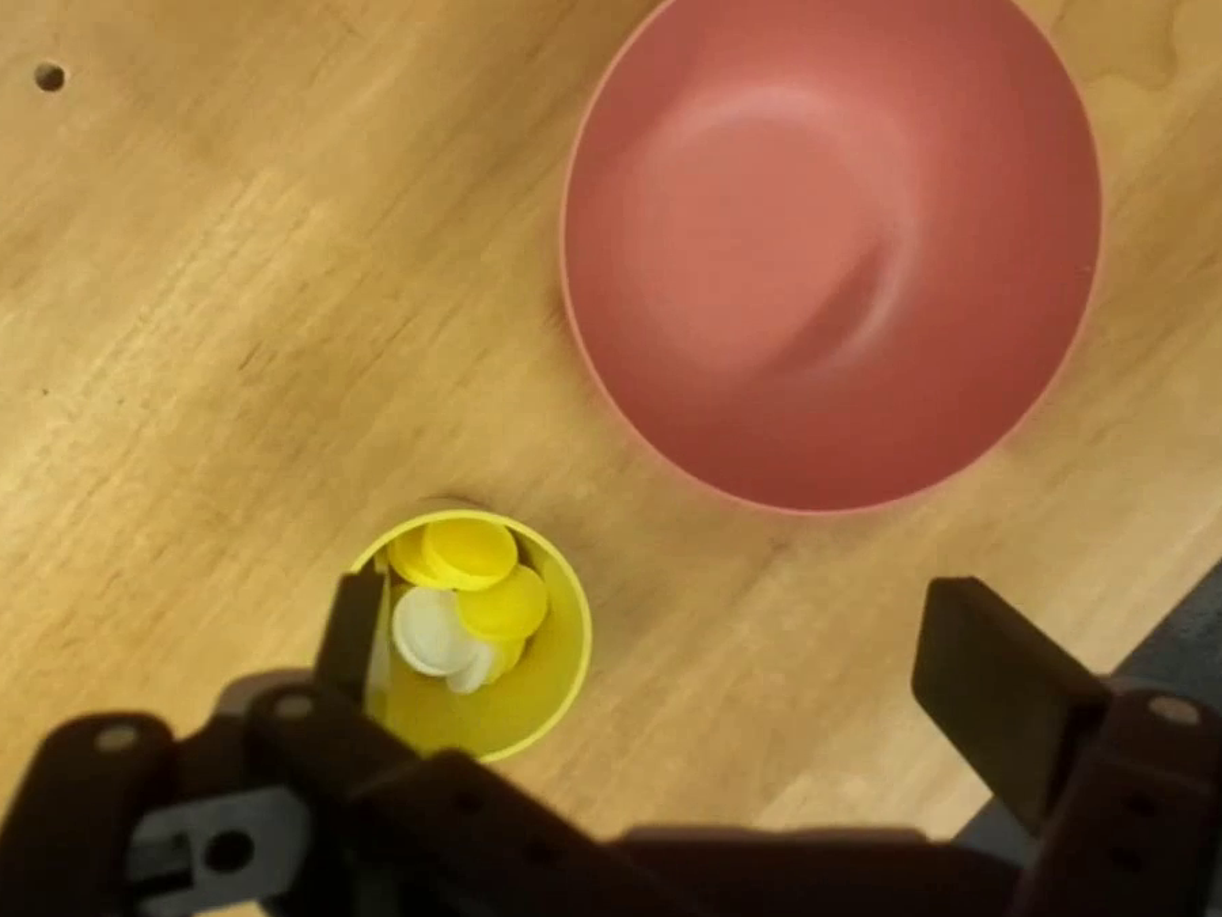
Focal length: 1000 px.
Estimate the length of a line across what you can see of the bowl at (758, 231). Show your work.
Actual size: about 16.6 cm
Edges: (561, 256), (1097, 256)
Size in pixels = 1097 - 561 = 536 px
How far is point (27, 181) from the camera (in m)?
0.335
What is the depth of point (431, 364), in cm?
35.9
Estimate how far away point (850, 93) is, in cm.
34.6
